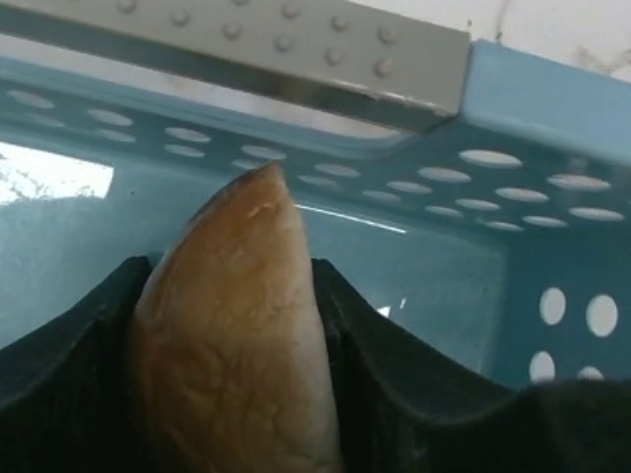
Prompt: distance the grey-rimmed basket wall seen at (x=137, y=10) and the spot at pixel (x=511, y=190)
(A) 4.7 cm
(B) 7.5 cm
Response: (B)

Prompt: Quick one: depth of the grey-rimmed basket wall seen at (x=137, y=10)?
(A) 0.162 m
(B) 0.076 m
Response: (B)

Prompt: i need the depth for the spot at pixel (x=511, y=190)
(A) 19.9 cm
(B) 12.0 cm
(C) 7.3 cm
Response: (B)

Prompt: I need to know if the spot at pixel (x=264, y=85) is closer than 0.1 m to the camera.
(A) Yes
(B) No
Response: (A)

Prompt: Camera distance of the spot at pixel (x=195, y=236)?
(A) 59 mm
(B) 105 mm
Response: (B)

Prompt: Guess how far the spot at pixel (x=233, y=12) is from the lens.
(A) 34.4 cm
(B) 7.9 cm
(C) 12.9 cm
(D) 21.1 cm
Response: (B)

